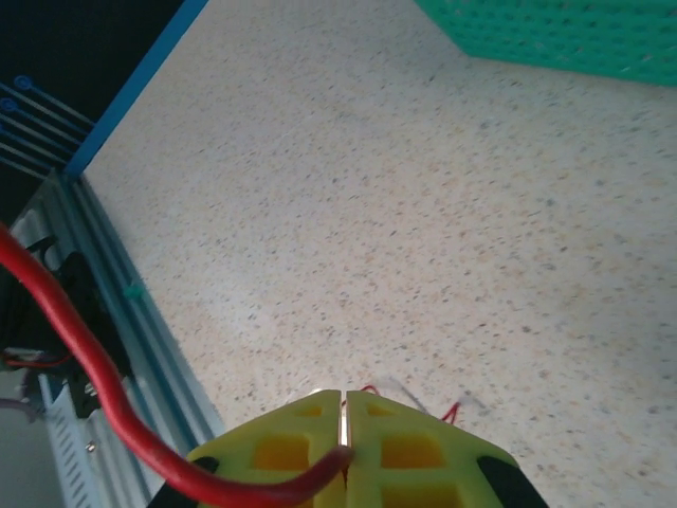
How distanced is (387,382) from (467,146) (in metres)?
0.16

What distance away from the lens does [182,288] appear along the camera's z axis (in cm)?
37.3

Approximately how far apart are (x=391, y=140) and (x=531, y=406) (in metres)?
0.20

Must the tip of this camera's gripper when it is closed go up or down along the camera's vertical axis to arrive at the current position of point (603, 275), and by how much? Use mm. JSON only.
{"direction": "up", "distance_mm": 26}

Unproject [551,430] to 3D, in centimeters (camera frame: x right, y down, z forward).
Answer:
(10.3, 8.4, 20.0)

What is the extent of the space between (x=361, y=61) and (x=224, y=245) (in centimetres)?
19.7

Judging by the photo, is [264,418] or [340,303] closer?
[264,418]

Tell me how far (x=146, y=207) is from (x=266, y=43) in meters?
0.22

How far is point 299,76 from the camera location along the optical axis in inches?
15.29

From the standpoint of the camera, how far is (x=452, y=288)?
0.25 m

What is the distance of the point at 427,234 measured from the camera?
26.8 centimetres

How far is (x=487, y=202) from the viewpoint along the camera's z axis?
0.26 meters

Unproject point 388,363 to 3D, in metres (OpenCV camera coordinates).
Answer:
(0.030, 0.064, 0.253)

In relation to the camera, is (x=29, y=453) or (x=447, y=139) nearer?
(x=447, y=139)

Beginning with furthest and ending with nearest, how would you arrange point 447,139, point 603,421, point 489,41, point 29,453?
point 29,453 → point 447,139 → point 489,41 → point 603,421

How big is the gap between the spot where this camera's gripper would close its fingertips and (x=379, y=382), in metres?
0.17

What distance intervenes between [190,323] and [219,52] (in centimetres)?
32.3

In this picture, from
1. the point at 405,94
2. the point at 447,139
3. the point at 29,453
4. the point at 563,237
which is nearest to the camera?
the point at 563,237

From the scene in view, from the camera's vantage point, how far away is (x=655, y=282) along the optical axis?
0.650 feet

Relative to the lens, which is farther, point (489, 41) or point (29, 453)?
point (29, 453)

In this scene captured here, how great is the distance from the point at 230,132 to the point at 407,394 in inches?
12.14

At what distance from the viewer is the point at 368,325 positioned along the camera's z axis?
26.8 centimetres

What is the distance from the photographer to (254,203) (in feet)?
1.19

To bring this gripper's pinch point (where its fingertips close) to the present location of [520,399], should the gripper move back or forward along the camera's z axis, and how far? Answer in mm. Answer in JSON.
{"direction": "forward", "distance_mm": 118}

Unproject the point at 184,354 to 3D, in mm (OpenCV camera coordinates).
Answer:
(-130, 80, 345)

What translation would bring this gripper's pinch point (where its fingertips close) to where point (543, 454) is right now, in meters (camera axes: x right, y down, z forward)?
(0.097, 0.060, 0.105)

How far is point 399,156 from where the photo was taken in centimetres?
30.0
